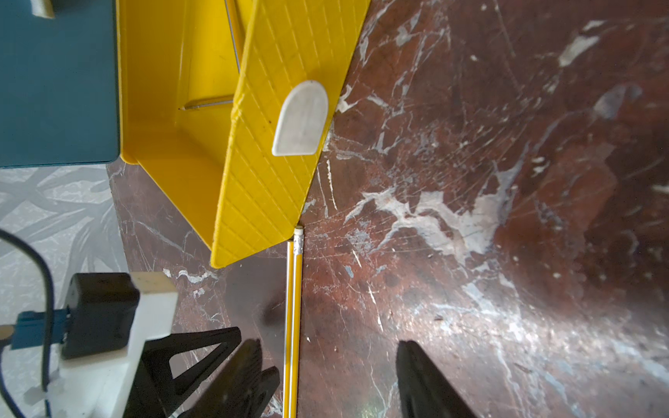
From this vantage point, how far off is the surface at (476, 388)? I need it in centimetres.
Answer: Roughly 14.0 cm.
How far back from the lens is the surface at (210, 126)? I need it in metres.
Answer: 0.246 m.
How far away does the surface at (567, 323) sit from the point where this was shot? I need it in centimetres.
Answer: Close to 11.3 cm.
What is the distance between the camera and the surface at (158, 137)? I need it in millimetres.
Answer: Roughly 254 mm from the viewpoint.
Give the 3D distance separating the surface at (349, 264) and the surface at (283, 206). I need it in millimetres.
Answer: They're about 58 mm apart.
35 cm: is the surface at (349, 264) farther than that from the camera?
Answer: no
